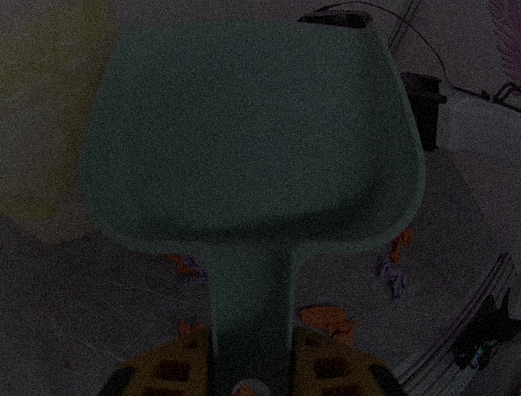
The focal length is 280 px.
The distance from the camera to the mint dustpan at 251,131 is 114 mm.
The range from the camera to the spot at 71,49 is 131 mm.
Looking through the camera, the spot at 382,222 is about 91 mm away.
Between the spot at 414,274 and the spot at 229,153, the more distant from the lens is the spot at 414,274.
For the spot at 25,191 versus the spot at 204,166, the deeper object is the spot at 25,191.
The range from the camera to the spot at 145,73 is 116 mm.
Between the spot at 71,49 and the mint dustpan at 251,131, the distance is 147 mm.
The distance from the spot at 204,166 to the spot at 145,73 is 58 mm.
